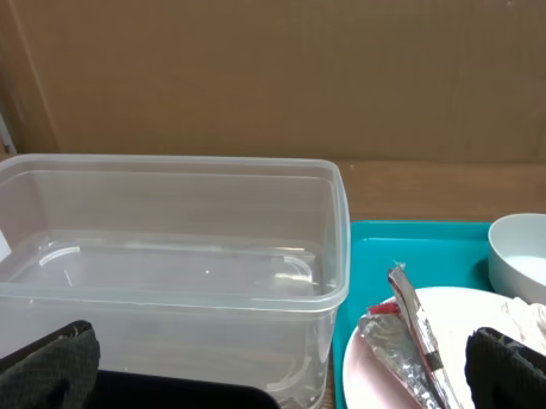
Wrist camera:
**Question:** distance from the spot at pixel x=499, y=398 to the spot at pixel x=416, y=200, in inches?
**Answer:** 17.0 in

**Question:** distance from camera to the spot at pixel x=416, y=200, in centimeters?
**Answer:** 48.9 cm

